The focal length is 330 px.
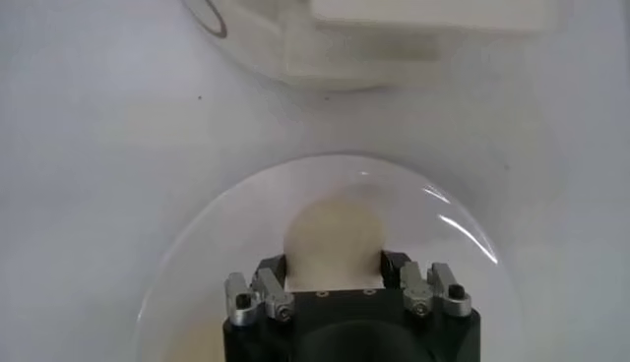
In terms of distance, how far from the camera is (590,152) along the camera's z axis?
1.109 feet

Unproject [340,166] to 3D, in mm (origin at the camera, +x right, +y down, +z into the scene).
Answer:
(20, -18, 283)

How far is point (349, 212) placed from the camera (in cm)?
23.3

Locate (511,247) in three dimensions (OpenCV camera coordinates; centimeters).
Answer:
(19.1, 5.9, 31.7)

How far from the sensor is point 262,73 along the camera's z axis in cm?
28.7

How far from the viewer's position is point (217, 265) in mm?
263

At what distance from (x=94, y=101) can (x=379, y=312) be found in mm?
279

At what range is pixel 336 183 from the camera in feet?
0.928

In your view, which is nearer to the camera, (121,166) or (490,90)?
(121,166)

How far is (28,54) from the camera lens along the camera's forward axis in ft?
0.865

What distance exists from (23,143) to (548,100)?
0.488 metres

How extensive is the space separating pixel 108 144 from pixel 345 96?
209 millimetres

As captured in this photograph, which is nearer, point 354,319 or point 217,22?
point 354,319

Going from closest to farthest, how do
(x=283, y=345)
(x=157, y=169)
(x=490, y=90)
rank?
(x=283, y=345) → (x=157, y=169) → (x=490, y=90)

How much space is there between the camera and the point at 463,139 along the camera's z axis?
31.8 centimetres

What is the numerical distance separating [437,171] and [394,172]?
1.97 inches

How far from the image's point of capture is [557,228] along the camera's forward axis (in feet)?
1.069

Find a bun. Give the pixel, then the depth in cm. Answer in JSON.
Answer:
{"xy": [334, 238], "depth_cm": 22.8}
